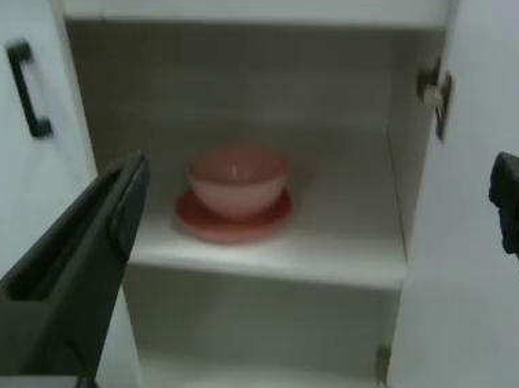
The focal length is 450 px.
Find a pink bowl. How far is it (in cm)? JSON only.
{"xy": [236, 172], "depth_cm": 66.8}
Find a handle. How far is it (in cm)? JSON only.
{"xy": [17, 48], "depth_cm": 42.4}
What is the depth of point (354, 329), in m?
0.791
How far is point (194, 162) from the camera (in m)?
0.619
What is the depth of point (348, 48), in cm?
82.5
